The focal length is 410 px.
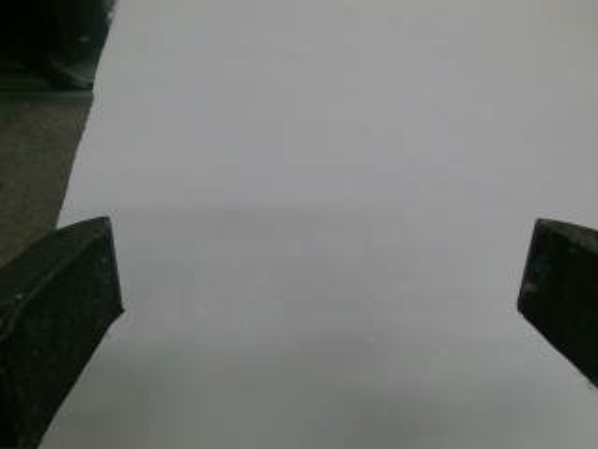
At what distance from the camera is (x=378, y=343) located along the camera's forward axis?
163 millimetres

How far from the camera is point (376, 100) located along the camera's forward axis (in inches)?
10.33

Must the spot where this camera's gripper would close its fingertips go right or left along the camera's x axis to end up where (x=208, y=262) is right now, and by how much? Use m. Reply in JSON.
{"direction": "left", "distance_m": 0.043}

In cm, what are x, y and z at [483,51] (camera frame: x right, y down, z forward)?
(14.0, -13.2, 31.7)

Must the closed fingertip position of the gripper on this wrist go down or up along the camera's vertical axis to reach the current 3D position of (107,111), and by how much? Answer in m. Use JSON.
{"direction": "up", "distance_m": 0.067}

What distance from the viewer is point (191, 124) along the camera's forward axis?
8.96 inches

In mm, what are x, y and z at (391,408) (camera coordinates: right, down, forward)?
(33, 67, 149)

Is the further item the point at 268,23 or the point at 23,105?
the point at 23,105

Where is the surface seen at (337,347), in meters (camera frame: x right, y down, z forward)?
(0.015, 0.048, 0.160)

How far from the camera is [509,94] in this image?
284 mm

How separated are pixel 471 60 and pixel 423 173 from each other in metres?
0.14

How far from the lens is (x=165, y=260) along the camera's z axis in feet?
0.57

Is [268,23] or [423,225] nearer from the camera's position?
[423,225]

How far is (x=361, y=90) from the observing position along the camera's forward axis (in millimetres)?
267

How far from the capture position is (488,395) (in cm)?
15.6

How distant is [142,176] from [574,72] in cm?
31.8

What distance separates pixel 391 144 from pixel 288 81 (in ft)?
0.27

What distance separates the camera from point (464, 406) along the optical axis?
0.15 metres

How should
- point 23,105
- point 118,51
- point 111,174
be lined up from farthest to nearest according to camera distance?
point 23,105
point 118,51
point 111,174

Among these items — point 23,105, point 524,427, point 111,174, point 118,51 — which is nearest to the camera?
point 524,427

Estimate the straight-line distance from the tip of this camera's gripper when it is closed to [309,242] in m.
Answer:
0.08

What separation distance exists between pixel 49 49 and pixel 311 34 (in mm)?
913

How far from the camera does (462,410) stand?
0.15 meters

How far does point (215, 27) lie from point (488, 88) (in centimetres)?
19.9

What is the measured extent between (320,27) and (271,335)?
0.25 metres

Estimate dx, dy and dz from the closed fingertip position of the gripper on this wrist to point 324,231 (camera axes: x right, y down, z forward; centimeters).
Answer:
(0.8, 0.1, 8.1)

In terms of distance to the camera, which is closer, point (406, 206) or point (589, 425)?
point (589, 425)
